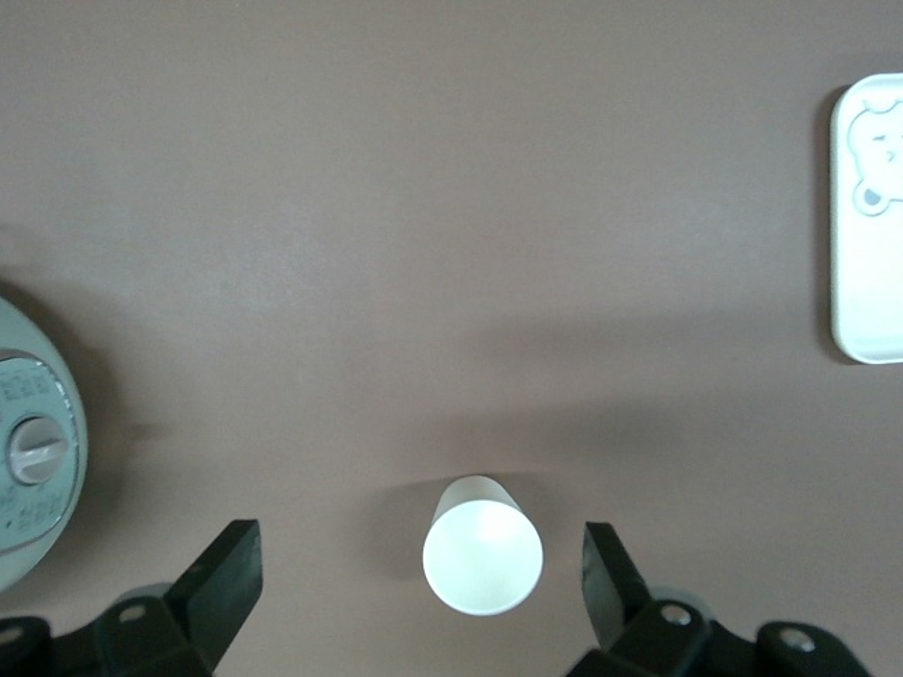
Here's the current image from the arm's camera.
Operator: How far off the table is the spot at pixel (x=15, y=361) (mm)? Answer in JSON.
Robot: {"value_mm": 70}
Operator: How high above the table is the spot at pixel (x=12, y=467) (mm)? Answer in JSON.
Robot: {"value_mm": 99}
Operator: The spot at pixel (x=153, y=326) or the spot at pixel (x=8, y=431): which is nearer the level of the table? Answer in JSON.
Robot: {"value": "spot at pixel (x=153, y=326)"}
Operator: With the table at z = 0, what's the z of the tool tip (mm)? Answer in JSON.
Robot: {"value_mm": 260}
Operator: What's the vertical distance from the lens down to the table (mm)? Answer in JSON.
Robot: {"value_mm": 419}
